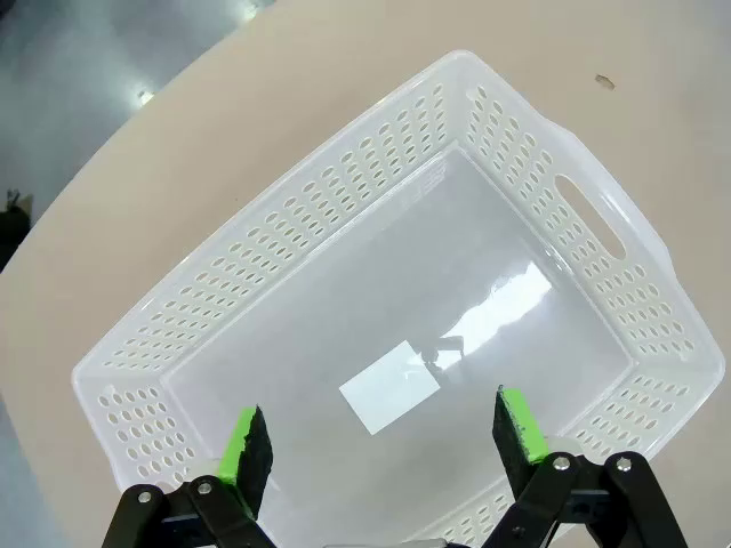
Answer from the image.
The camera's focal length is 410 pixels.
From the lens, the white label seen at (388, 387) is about 24.6 cm away.
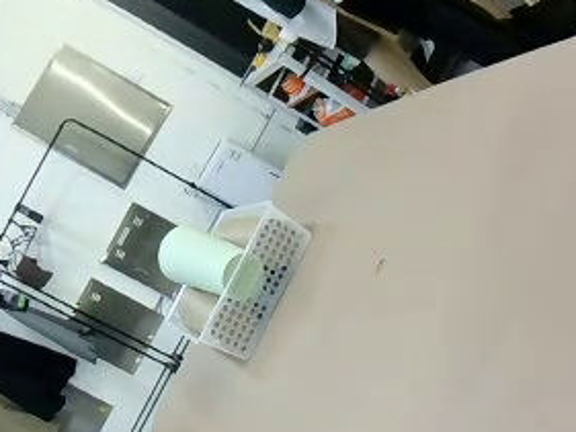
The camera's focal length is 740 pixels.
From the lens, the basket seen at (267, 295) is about 96.8 cm away.
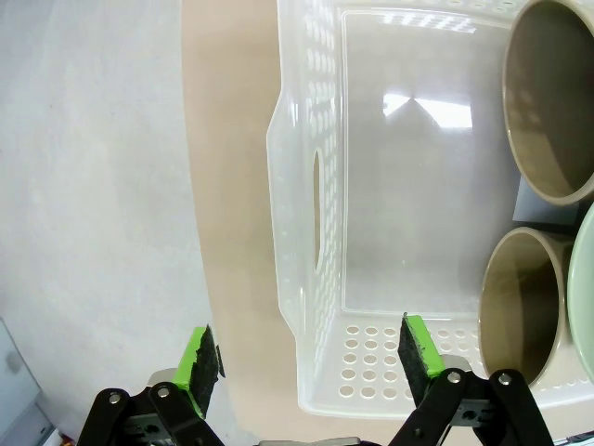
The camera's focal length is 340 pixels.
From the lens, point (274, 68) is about 19.9 cm away.
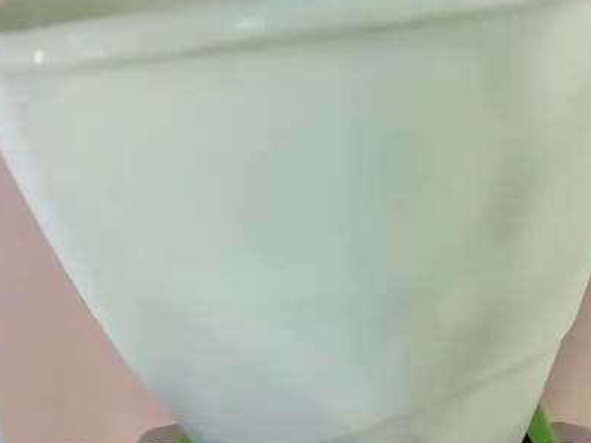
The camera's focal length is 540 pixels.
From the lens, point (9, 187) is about 29.7 cm away.
